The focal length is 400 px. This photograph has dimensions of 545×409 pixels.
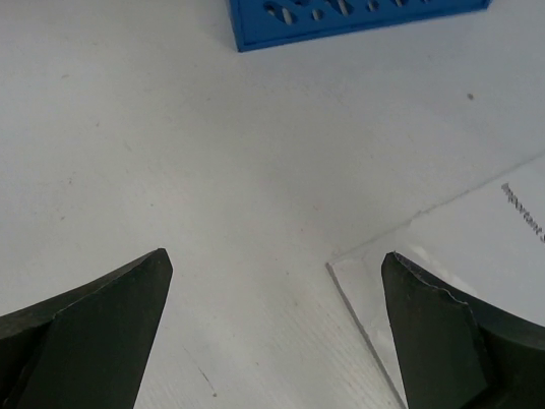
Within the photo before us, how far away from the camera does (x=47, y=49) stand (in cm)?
39.6

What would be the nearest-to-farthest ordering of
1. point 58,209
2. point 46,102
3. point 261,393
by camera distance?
point 261,393
point 58,209
point 46,102

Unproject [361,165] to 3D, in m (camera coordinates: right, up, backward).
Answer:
(0.075, 0.033, -0.333)

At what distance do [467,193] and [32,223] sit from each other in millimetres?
352

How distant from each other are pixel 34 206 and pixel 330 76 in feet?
0.912

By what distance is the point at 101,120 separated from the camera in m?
0.362

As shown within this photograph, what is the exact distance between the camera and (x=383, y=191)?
0.322 m

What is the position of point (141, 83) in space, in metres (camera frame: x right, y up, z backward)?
(-0.120, 0.111, -0.376)

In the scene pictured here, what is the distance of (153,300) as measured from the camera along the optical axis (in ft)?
0.446

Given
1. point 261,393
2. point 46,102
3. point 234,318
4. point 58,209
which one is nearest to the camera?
point 261,393

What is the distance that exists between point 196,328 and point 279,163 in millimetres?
146

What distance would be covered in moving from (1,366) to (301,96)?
33.0 centimetres

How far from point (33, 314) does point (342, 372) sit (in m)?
0.227

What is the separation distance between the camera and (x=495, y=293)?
11.13 inches

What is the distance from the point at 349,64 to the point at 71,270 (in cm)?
29.7

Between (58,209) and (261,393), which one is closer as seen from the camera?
(261,393)

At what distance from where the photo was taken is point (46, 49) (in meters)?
0.396

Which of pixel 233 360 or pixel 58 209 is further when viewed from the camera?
pixel 58 209

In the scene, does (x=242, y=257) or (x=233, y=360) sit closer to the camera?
(x=233, y=360)

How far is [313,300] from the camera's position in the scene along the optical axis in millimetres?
291

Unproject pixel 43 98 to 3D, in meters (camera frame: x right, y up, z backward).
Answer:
(-0.209, 0.097, -0.373)

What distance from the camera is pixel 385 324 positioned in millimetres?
278

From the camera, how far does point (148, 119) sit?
36.0cm
